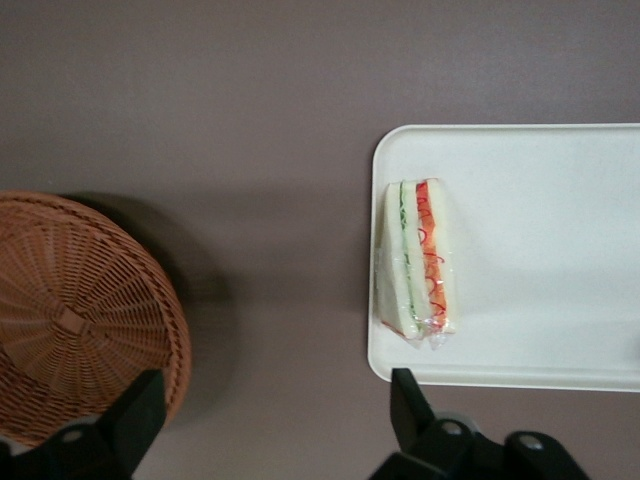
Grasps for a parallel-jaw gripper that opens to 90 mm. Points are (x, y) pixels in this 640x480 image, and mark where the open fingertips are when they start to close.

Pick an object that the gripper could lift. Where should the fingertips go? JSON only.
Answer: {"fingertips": [[374, 300], [472, 307]]}

